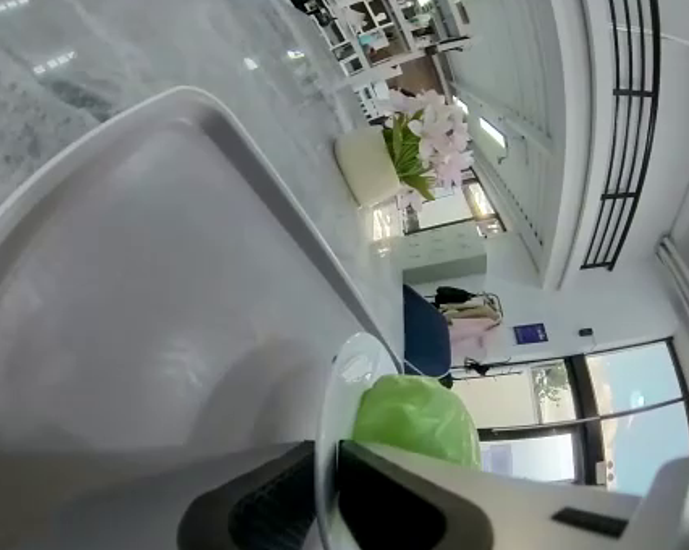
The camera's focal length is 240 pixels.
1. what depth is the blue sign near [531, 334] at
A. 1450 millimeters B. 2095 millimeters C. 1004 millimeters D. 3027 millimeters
D
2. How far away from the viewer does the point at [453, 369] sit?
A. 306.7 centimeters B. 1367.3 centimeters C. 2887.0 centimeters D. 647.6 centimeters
A
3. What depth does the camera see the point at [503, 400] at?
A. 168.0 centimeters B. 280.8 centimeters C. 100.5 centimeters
B
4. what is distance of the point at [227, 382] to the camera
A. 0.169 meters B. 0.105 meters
B
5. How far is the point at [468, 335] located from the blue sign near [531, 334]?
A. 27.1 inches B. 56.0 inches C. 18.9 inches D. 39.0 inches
D
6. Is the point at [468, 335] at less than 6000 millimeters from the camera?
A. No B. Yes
B
